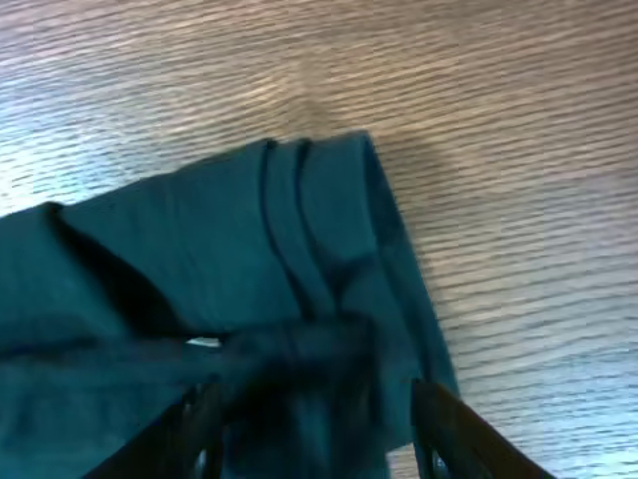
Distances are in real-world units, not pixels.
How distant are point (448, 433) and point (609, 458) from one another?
0.290 feet

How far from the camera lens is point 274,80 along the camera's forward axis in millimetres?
126

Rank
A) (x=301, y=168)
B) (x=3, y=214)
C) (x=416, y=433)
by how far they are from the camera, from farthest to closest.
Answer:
(x=3, y=214)
(x=301, y=168)
(x=416, y=433)

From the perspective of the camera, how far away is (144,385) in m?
0.13

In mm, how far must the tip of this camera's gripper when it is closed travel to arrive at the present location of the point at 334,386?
29

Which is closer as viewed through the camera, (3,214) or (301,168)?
(301,168)

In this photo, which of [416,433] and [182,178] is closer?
[416,433]

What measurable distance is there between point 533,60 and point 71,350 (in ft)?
0.52

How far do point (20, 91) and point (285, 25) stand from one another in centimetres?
8.4

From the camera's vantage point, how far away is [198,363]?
0.13 meters

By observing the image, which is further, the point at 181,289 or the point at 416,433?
the point at 181,289

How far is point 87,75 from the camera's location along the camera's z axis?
0.13 metres

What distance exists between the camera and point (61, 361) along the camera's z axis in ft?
0.43

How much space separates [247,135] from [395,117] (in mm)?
43

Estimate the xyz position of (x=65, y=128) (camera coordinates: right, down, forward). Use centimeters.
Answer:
(-7.8, -3.4, 13.2)

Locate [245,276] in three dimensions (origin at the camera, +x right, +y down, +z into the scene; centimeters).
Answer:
(-2.0, 1.0, 12.0)

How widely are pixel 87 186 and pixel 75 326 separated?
4.2 cm

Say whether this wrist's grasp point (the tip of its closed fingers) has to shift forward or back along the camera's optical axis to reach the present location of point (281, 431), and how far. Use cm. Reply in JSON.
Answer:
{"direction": "forward", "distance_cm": 3.0}

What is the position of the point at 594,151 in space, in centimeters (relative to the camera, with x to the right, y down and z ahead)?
(7.8, -2.5, 11.9)

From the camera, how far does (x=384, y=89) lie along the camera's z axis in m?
0.12

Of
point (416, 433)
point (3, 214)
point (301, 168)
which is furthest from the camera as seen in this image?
point (3, 214)

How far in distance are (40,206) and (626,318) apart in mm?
171

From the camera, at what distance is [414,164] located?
0.406 feet

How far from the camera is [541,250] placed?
0.400 feet

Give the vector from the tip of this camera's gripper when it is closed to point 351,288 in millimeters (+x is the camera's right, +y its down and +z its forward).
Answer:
(8, -21, 26)

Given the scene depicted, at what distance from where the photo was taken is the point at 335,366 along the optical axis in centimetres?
12.3

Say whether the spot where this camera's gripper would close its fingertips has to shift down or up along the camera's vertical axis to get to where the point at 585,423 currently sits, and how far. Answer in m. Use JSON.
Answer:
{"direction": "down", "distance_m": 0.019}
